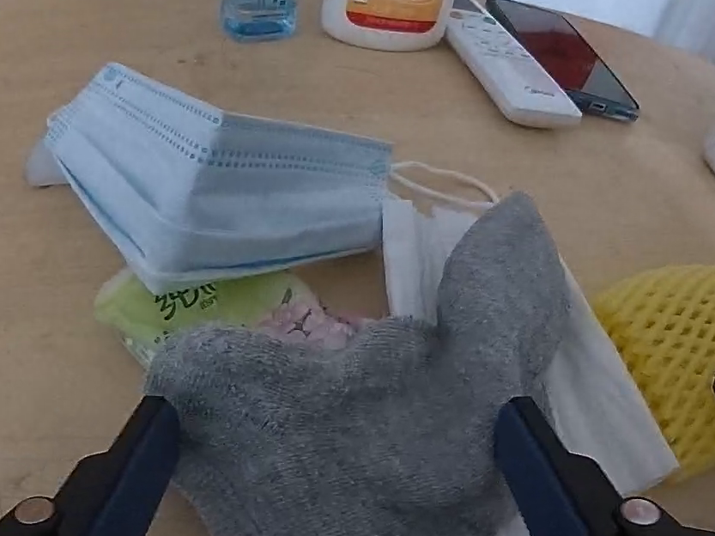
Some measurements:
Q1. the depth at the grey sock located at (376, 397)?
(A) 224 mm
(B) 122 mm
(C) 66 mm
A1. B

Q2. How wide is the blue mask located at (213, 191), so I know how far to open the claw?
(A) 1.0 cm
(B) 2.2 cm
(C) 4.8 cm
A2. C

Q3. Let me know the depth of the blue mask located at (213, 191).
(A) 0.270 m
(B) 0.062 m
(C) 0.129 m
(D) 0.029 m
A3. C

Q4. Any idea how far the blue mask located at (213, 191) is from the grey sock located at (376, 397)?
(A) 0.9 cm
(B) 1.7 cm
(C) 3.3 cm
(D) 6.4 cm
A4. D

